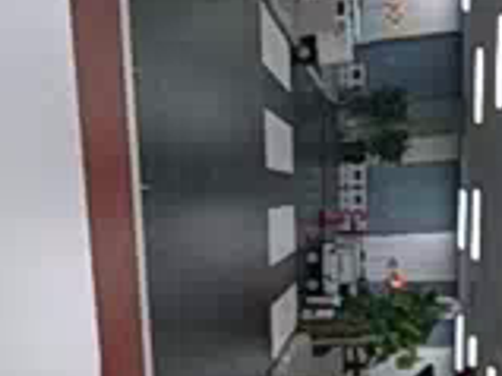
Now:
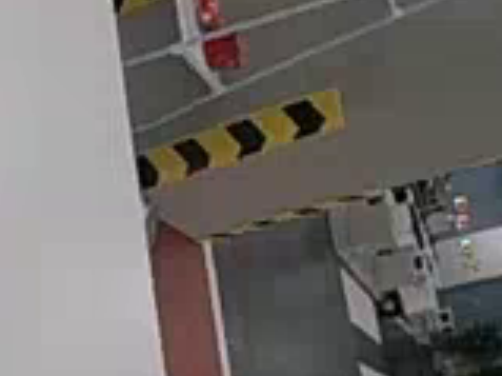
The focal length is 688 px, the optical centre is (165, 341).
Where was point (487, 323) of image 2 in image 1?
[396, 85]
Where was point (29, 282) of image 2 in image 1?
out of view
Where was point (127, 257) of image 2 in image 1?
out of view
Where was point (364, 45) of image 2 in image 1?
out of view
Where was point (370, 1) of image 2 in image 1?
out of view
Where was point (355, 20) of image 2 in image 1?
out of view
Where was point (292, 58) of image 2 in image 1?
out of view
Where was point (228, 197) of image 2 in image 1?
out of view
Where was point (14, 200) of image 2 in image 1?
out of view
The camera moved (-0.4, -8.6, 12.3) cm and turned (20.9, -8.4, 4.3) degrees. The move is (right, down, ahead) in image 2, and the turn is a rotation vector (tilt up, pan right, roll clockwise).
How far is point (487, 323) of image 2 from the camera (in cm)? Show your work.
Same point in image 1: (396, 85)
Lens distortion: small
With the camera's turn undone = (396, 85) rotated by (-20.9, 8.4, -4.3) degrees = (484, 320)
Shift in x = 484 - 487 = -3 px, too small to triangulate
Depth ≈ 1288.6 cm
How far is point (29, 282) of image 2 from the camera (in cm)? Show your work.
Same point in image 1: out of view, so can't triangulate
Depth ≈ 38.4 cm
